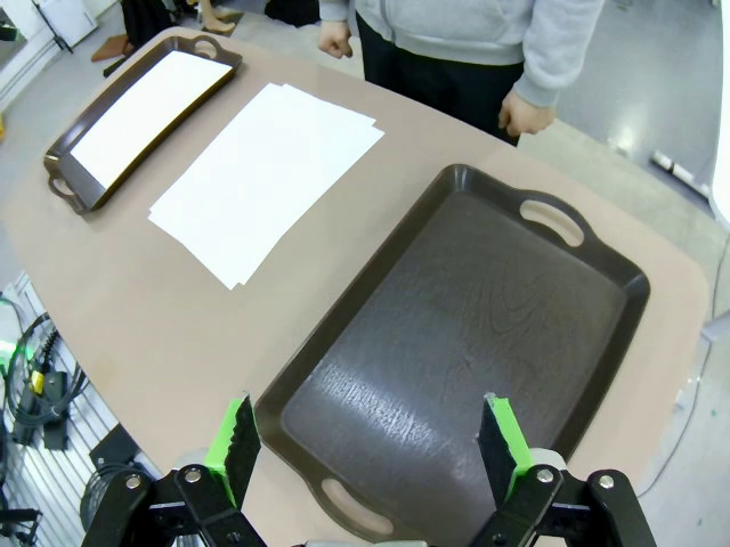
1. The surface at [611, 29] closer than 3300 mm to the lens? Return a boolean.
True
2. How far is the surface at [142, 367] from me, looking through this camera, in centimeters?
Approximately 45.7 cm.
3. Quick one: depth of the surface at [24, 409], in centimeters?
56.3 cm from the camera.
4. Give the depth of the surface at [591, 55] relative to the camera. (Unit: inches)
Roughly 71.3 in from the viewpoint.
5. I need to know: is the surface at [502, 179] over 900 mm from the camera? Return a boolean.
False
